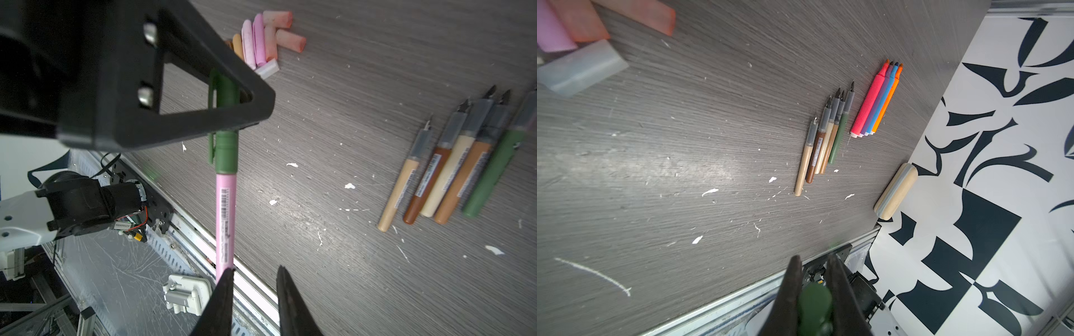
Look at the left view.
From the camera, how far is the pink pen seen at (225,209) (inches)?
4 in
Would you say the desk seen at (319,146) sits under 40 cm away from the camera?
Yes
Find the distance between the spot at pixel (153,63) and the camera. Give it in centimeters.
7 cm
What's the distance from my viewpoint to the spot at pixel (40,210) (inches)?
10 in
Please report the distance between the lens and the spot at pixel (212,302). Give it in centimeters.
7 cm
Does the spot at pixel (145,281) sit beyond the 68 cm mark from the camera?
No
